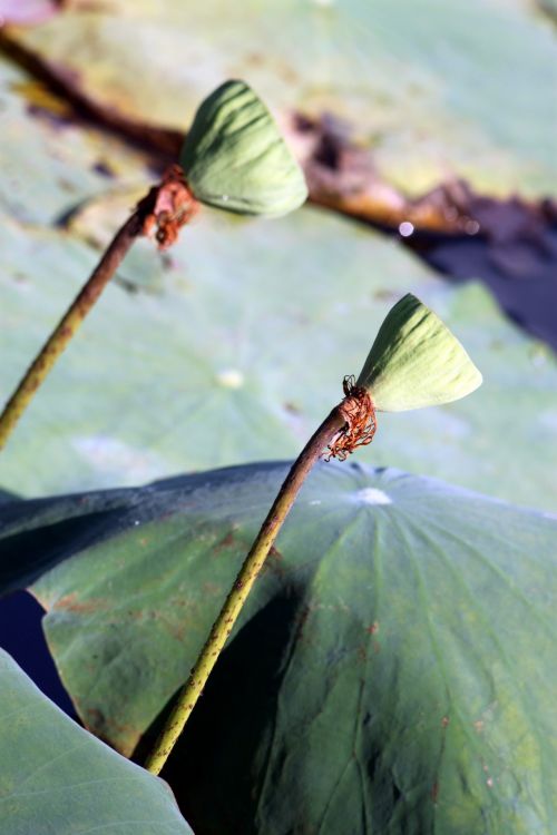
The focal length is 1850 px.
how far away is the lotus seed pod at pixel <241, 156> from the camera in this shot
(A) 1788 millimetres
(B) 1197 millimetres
B
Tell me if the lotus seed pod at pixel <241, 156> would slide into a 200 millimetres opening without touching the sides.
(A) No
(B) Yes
B
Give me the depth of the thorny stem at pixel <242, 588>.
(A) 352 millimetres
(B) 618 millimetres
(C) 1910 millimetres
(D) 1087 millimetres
D
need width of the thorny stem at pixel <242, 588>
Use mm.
10 millimetres
